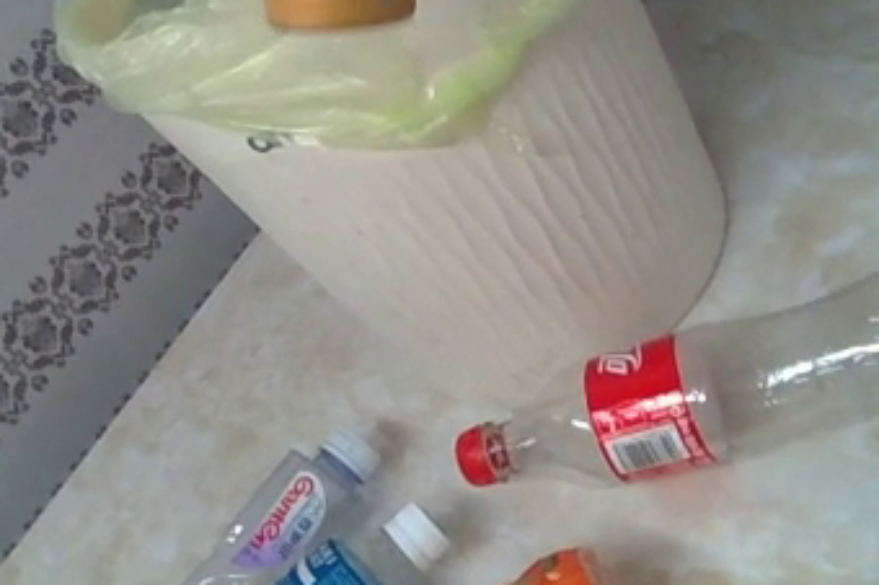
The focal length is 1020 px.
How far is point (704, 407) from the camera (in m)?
0.448
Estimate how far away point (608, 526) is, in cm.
49.1
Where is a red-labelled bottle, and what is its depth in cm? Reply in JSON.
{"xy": [668, 405], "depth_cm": 44.9}
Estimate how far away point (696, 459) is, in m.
0.458
